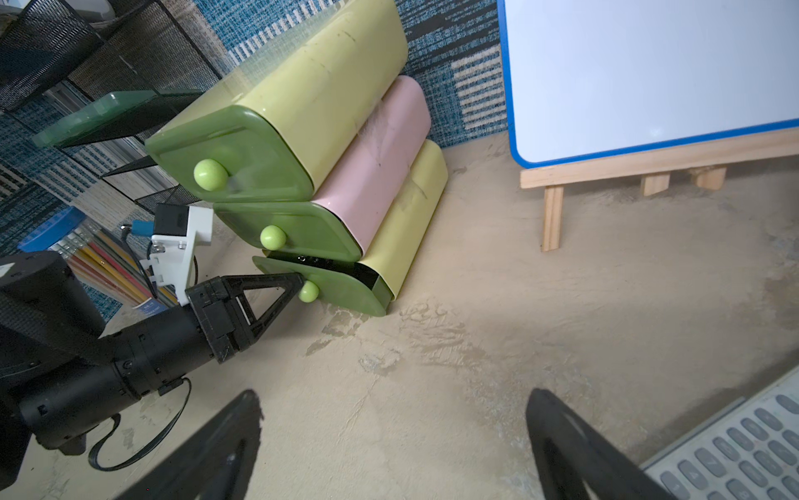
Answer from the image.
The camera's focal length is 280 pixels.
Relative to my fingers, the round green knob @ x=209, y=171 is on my left.
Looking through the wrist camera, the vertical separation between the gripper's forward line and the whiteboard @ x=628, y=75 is 101 mm up.
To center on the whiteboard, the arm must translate right.
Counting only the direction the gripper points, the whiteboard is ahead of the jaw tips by 167 mm.
